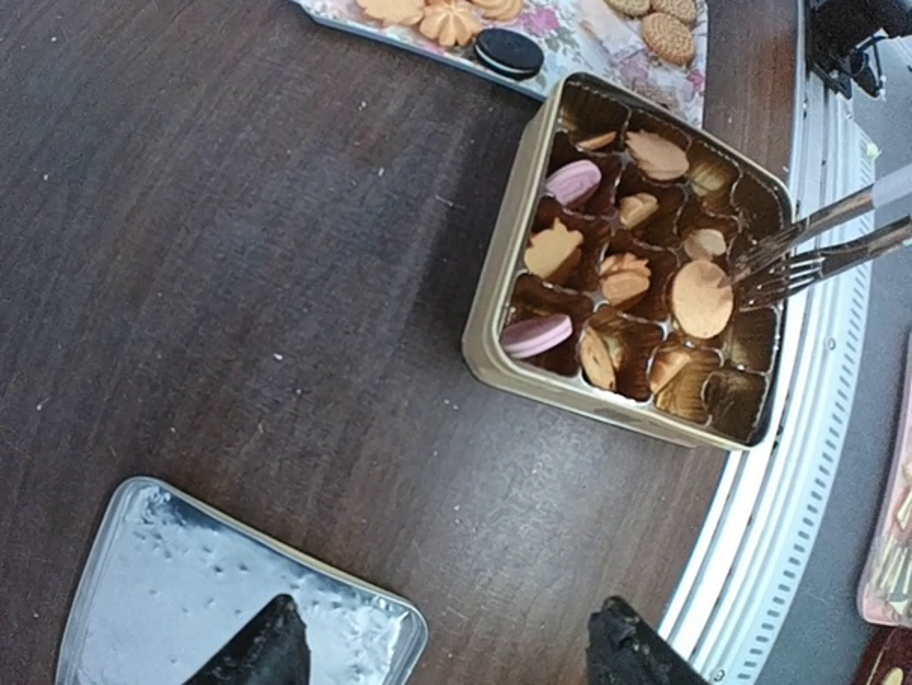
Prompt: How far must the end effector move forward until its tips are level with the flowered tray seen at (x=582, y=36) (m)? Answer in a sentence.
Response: The along-axis distance from the fingertips to the flowered tray seen at (x=582, y=36) works out to 0.323 meters.

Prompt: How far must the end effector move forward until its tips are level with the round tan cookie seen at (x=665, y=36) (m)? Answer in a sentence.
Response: The along-axis distance from the fingertips to the round tan cookie seen at (x=665, y=36) works out to 0.334 meters.

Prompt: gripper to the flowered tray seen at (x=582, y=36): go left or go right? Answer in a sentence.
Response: In this image, the flowered tray seen at (x=582, y=36) sits on the gripper's right.

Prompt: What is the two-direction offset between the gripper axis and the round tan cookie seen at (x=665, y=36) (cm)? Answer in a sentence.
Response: To center the round tan cookie seen at (x=665, y=36) on the tool axis, the gripper moves 17.1 centimeters to the right and 18.9 centimeters up.

